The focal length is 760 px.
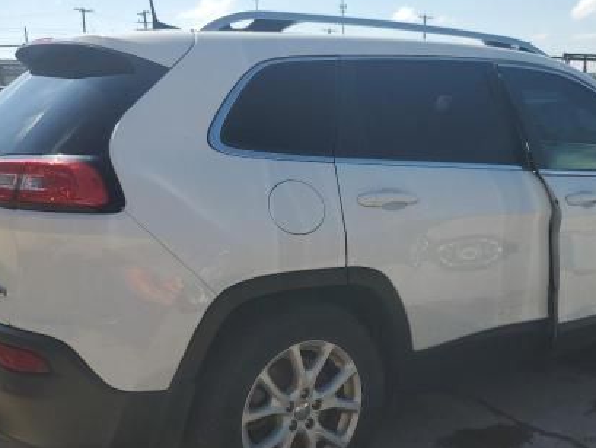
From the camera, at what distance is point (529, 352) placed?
352cm

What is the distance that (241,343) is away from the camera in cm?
265

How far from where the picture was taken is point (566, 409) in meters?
3.81

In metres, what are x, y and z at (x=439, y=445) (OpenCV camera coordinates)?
(0.65, 1.03, 3.43)

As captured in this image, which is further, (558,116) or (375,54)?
(558,116)

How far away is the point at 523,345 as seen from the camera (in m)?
3.47

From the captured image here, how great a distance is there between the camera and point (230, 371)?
2615mm

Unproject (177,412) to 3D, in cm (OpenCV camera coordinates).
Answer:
(-41, 63, 255)

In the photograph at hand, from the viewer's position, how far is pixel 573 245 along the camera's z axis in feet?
11.6

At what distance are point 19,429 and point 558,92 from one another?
2.85 meters

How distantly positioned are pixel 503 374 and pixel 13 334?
2829 mm

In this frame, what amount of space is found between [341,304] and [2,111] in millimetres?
1493

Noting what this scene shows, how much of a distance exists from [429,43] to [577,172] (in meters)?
0.98

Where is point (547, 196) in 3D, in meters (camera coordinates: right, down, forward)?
(1.14, -0.13, 3.42)

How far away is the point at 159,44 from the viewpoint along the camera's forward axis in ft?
8.85

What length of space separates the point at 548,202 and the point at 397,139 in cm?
85

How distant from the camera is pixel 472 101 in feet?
11.2

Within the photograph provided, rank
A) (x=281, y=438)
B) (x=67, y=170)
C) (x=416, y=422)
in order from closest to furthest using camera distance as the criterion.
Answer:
(x=67, y=170) < (x=281, y=438) < (x=416, y=422)

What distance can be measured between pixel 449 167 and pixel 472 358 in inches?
33.5

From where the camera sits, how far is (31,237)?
2405 millimetres

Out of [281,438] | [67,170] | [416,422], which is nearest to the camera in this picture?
[67,170]

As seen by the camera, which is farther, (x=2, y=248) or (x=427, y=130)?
(x=427, y=130)

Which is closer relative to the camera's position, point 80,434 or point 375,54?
point 80,434
